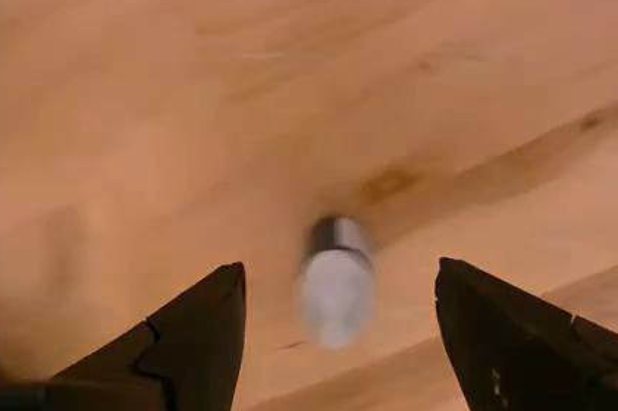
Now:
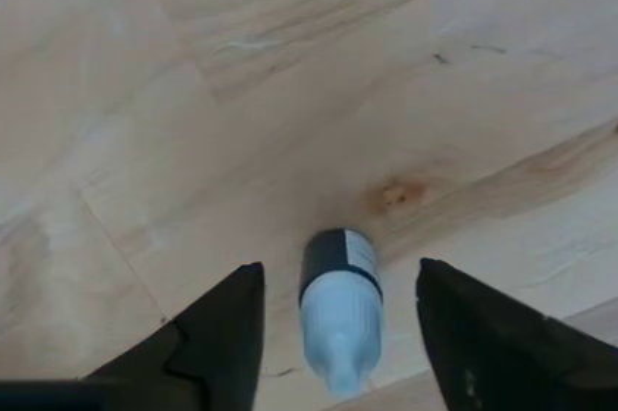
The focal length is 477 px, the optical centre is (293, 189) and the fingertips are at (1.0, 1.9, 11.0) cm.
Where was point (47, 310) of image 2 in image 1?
[86, 289]
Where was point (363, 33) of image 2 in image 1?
[360, 46]
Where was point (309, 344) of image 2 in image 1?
[310, 319]
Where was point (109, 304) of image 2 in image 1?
[140, 283]
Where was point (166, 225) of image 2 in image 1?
[186, 214]
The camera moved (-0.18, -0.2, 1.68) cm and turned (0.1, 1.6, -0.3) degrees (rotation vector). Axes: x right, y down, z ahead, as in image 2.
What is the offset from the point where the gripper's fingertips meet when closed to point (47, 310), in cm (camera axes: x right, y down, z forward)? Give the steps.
Match in image 1: (86, 289)
Lens distortion: small
Without the rotation = (86, 289) rotated by (-0.1, -1.6, 0.3) degrees = (69, 290)
Parallax in x = 69 − 47 = 22 px
Pixels from centre = 69 − 293 = -224 px
Depth = (focal length × move right − pixels from centre × move ahead) / parallax = (477 × (-0.18) − (-224) × 1.68) / 22 = (-85.86 − (-376.32)) / 22 = 290.46 / 22 = 13.2 cm
Right of the camera = (x − centre x) × depth / focal length = (47 − 293) × 13.2 / 477 = -6.8 cm
Down from the camera = (y − centre y) × depth / focal length = (310 − 189) × 13.2 / 477 = 3.3 cm
From the fingertips = (right, down, depth) − fingertips = (-6.8, 3.3, 13.2) − (1.0, 1.9, 11.0) = (-7.8, 1.4, 2.2) cm
Between the fingers? no
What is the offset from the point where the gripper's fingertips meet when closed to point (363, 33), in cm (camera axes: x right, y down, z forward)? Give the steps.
Match in image 1: (360, 46)
Lens distortion: small
Without the rotation = (360, 46) rotated by (-0.1, -1.6, 0.3) degrees = (347, 48)
Parallax in x = 347 − 363 = -16 px
Pixels from centre = 347 − 293 = 54 px
Depth = (focal length × move right − pixels from centre × move ahead) / parallax = (477 × (-0.18) − 54 × 1.68) / (-16) = (-85.86 − 90.72) / (-16) = -176.58 / (-16) = 11.0 cm
Right of the camera = (x − centre x) × depth / focal length = (363 − 293) × 11.0 / 477 = 1.6 cm
Down from the camera = (y − centre y) × depth / focal length = (33 − 189) × 11.0 / 477 = -3.6 cm
From the fingertips = (right, down, depth) − fingertips = (1.6, -3.6, 11.0) − (1.0, 1.9, 11.0) = (0.6, -5.5, 0.0) cm
Between the fingers? no
